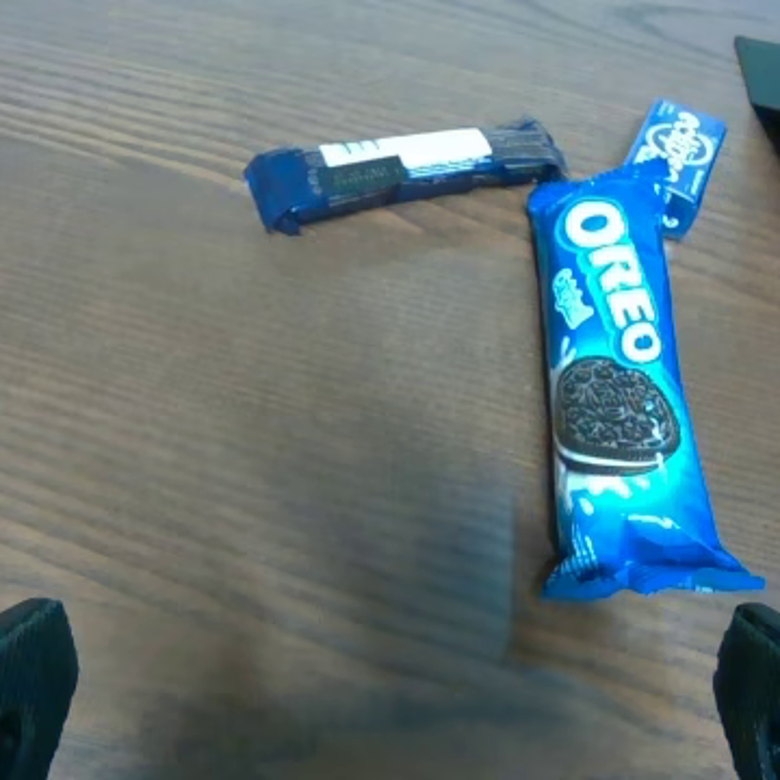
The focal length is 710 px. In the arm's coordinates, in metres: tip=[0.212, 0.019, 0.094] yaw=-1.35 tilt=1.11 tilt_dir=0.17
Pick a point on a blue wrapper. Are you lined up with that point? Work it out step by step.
Blue wrapper: pixel (633, 512)
Going straight down, the gripper lands at: (340, 770)
Error right in the image ≈ 0.075 m
Error up in the image ≈ 0.059 m
Image right, in the arm's axes = (cos(yaw), sin(yaw)) = (cos(-1.35), sin(-1.35)) = (0.219, -0.976)
Image up, in the arm's axes = (-sin(yaw), cos(yaw)) = (0.976, 0.219)
Move = error right × image right + error up × image up = 0.075 × (0.219, -0.976) + 0.059 × (0.976, 0.219) = (0.074, -0.060) m
New position = tip + move = (0.212, 0.019) + (0.074, -0.060) = (0.286, -0.041) m
Length of the move = √(0.074² + (-0.060)²) = 0.095 m
Lined up (within 0.02 m)? 0.095 ≥ 0.02, so no
